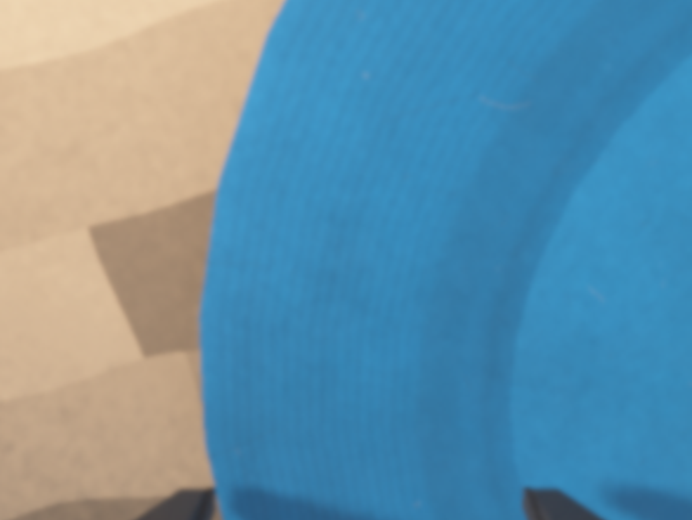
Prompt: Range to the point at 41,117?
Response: 0.133 m

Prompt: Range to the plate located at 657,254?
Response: 0.131 m

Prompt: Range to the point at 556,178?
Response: 0.127 m

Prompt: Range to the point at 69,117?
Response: 0.133 m

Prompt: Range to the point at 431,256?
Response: 0.126 m

